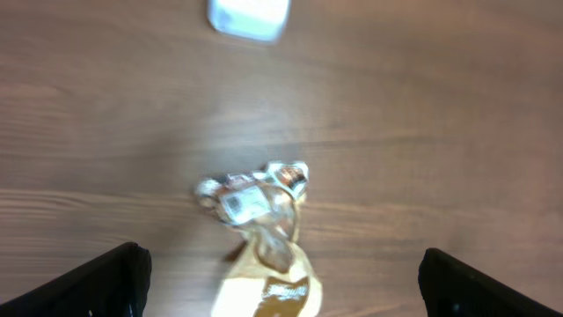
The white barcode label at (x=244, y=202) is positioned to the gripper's left.
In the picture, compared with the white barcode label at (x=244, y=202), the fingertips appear lower.
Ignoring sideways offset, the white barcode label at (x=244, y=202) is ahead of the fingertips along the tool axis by 233 millimetres.
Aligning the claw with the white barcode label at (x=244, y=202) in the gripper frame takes 49 millimetres left and 138 millimetres down.
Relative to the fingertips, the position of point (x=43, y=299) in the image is lower.
